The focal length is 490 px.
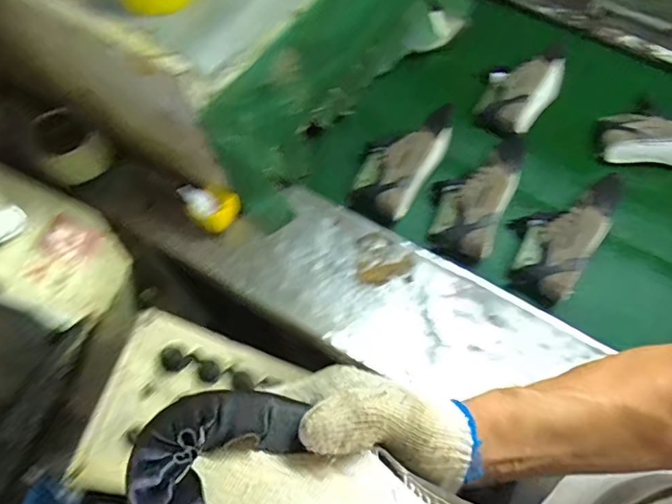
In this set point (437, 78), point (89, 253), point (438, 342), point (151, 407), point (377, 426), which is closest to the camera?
point (377, 426)

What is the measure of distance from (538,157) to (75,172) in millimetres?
898

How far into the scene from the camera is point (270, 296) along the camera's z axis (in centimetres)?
85.7

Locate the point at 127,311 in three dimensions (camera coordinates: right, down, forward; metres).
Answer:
(-0.378, 0.105, 0.950)

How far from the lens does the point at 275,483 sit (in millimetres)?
243

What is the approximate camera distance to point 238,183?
33.99 inches

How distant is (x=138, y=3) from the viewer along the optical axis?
2.217 feet

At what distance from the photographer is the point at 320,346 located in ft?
2.730

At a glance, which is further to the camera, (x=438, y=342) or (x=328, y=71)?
(x=328, y=71)

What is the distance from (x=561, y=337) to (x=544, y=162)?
0.394m

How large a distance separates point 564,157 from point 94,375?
980 millimetres

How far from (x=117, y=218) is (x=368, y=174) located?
46.8cm

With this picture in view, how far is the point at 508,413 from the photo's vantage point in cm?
33.3

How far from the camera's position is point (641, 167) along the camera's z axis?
38.89 inches

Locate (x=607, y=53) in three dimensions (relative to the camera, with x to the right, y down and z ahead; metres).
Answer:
(0.649, -0.474, 1.090)

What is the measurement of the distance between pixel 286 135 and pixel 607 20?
0.840 metres

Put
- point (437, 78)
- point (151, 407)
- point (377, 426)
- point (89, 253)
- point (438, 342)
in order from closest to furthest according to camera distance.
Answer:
point (377, 426), point (151, 407), point (438, 342), point (89, 253), point (437, 78)

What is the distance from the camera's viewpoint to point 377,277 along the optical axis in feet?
2.847

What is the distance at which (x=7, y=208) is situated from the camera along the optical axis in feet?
2.745

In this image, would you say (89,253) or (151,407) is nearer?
(151,407)

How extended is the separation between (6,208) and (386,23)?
2.621 feet

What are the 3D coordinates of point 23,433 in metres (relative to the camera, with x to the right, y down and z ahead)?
(-0.458, 0.265, 0.799)

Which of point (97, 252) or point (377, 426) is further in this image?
point (97, 252)
